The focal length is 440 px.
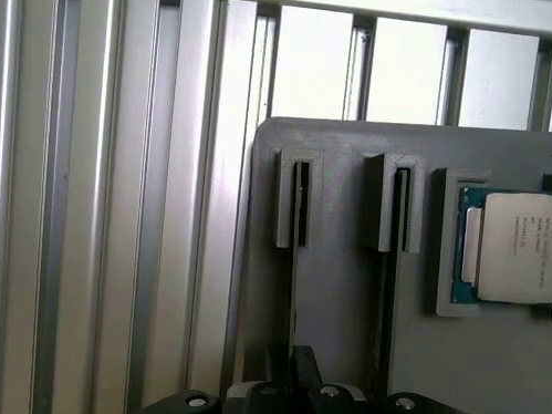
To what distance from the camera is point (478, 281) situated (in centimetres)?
16.8

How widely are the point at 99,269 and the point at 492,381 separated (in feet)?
0.563

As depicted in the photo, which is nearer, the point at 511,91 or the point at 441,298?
the point at 441,298

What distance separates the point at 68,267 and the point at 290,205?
97 millimetres

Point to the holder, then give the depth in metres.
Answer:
[343, 296], 0.176 metres

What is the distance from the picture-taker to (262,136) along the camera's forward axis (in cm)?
17.6

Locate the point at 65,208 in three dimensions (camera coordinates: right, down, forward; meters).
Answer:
(-0.087, 0.001, 0.177)

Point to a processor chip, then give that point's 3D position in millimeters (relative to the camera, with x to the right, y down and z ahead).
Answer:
(520, 247), at (93, 16, 168)

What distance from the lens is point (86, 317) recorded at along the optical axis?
17.5 centimetres

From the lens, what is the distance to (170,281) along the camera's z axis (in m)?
0.179

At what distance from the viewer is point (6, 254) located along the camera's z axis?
0.173 m

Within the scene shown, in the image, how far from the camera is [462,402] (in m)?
0.180

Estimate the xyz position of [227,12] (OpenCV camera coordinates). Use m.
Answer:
(-0.020, -0.079, 0.182)

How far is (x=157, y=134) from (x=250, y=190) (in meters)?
0.045

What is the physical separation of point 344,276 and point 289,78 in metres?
0.084

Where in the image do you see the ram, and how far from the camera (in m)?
(292,296), 0.160 m

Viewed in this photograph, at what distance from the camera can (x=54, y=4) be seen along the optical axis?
175 mm

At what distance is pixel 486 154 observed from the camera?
0.182 meters

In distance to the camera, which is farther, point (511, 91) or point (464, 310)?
point (511, 91)
